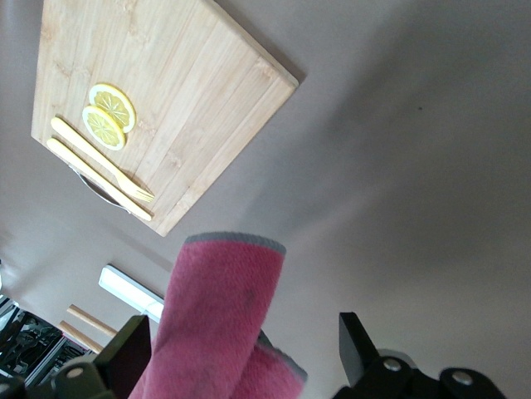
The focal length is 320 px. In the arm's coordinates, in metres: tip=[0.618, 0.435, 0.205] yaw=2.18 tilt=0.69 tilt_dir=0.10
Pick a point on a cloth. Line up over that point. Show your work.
Cloth: at (217, 320)
Where the gripper would land: (246, 317)
Gap right in the picture ≈ -0.012 m
Gap up in the picture ≈ 0.004 m
Picture right, in the arm's axes = (cos(yaw), sin(yaw)) = (cos(2.18), sin(2.18)) = (-0.572, 0.820)
Picture up, in the arm's axes = (-sin(yaw), cos(yaw)) = (-0.820, -0.572)
Move = gap right · picture right + gap up · picture up = -0.012 · (-0.572, 0.820) + 0.004 · (-0.820, -0.572) = (0.004, -0.012) m
Goal = tip + move = (0.618, 0.435) + (0.004, -0.012) = (0.622, 0.423) m
Length of the move = √(0.004² + (-0.012)²) = 0.013 m
Lined up before moving (within 0.02 m)? 0.013 < 0.02, so yes
